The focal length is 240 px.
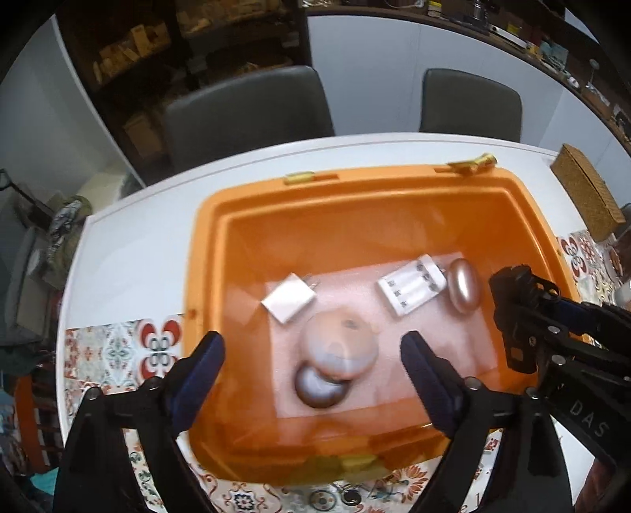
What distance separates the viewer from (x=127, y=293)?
1.010 ft

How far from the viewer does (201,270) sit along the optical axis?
5.67 inches

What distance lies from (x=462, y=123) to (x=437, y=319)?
49.2 centimetres

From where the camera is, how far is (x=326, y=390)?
202 mm

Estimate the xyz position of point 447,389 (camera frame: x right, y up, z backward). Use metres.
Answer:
(0.046, -0.041, -0.067)

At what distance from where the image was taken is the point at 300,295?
0.248 metres

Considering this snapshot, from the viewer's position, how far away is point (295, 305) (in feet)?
0.803

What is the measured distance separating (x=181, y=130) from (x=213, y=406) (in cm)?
55.6

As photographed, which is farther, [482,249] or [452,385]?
[482,249]

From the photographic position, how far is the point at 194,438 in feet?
0.313

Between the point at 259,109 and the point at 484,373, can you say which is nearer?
the point at 484,373

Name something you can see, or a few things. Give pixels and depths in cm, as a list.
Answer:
- round deer-antler night light (339, 347): 19.2 cm
- white plug cube (290, 302): 24.6 cm
- white battery charger (412, 288): 25.6 cm
- orange bin (205, 253): 15.0 cm

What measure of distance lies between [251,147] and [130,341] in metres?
0.463

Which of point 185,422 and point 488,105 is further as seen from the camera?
point 488,105

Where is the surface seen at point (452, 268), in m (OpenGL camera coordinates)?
(0.157, 0.000, -0.241)

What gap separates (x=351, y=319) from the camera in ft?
0.689

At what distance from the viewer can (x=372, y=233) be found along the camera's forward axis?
0.724ft

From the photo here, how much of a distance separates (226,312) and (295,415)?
14.2 centimetres
